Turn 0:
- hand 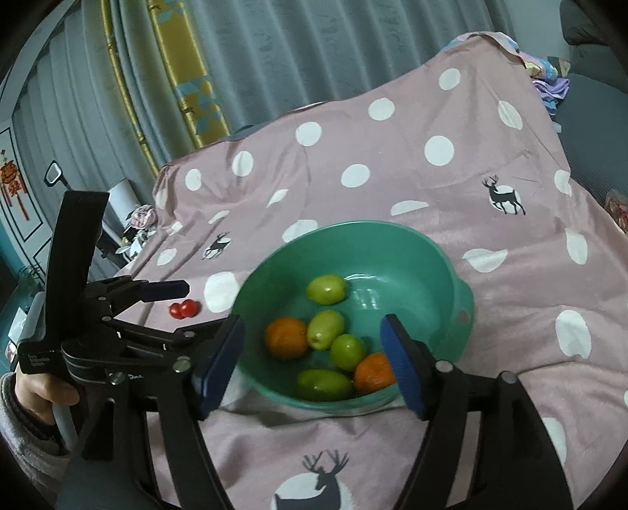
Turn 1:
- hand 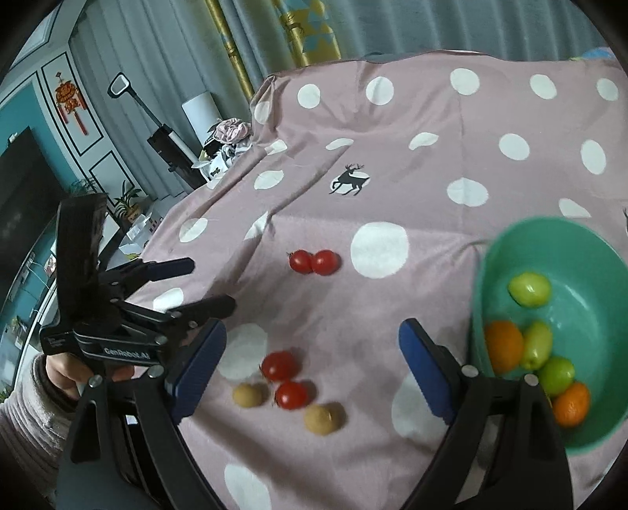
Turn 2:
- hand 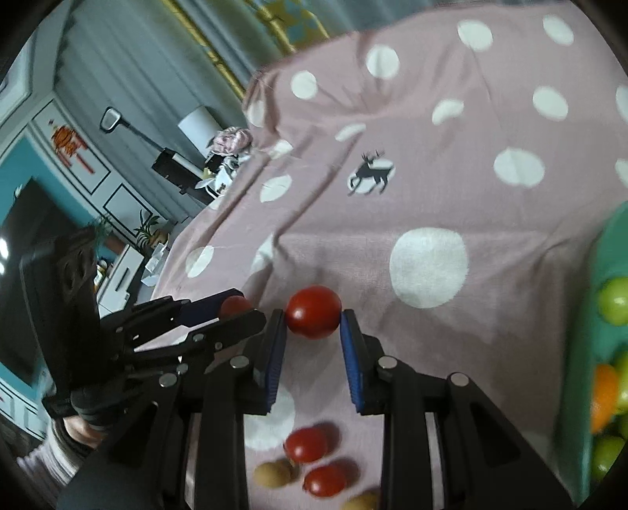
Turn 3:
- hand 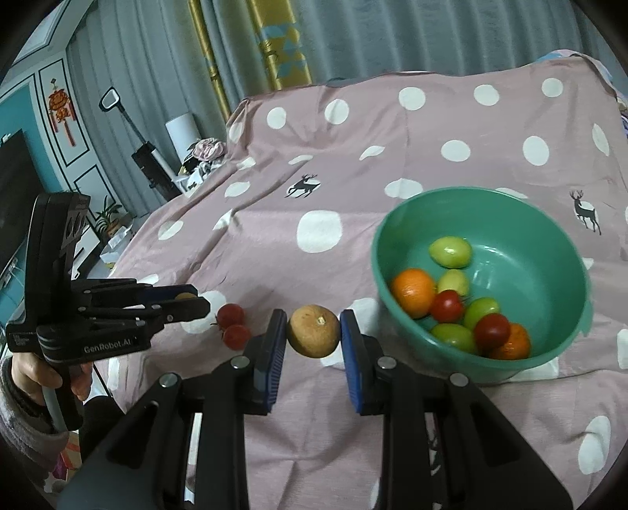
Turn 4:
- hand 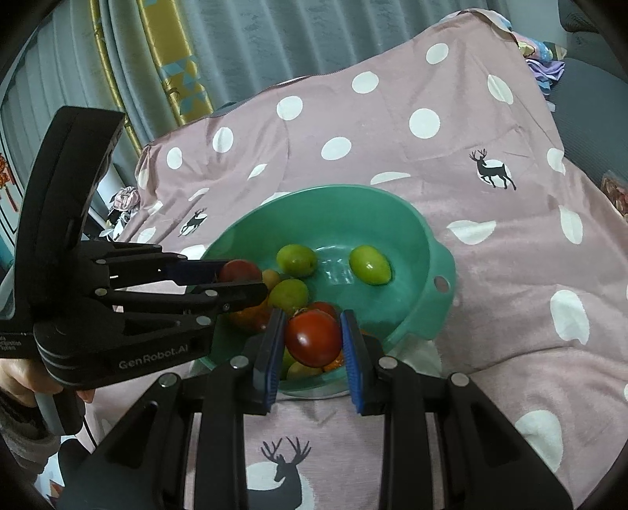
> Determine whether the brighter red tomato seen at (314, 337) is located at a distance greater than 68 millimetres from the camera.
Yes
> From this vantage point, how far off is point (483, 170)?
330 millimetres
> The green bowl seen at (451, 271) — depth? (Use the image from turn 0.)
169 millimetres
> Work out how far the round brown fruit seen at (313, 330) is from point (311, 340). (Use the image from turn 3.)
5 millimetres
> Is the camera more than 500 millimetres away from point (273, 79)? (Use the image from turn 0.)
Yes
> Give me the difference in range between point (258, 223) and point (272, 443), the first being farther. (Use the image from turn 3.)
254 millimetres
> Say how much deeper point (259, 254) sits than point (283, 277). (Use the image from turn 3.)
48 millimetres
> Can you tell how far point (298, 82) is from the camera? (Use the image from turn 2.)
444 millimetres
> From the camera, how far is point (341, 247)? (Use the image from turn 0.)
287 millimetres
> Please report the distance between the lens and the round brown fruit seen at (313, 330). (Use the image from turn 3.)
107 millimetres
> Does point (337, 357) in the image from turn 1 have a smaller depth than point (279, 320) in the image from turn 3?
No
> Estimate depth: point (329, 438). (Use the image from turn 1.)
158 millimetres
